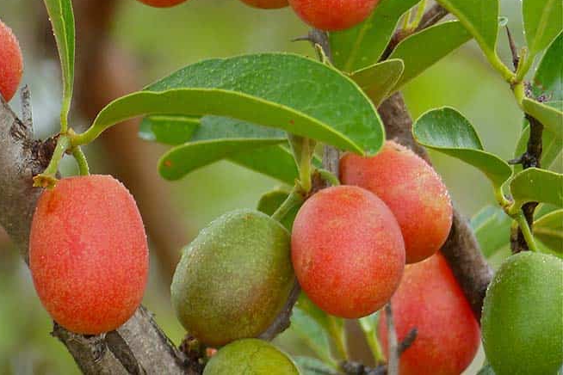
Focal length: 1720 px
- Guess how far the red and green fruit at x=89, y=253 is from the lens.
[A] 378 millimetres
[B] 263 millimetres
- [B] 263 millimetres
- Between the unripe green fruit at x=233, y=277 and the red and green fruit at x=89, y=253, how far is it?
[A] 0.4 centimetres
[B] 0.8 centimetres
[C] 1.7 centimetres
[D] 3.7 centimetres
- [D] 3.7 centimetres
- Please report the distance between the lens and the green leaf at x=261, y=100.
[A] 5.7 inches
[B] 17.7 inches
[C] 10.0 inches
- [C] 10.0 inches
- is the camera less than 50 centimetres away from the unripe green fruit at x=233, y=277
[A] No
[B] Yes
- [B] Yes
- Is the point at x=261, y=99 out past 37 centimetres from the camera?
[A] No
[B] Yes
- [A] No
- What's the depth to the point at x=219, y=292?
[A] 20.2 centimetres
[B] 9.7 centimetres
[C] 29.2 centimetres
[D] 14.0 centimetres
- [C] 29.2 centimetres
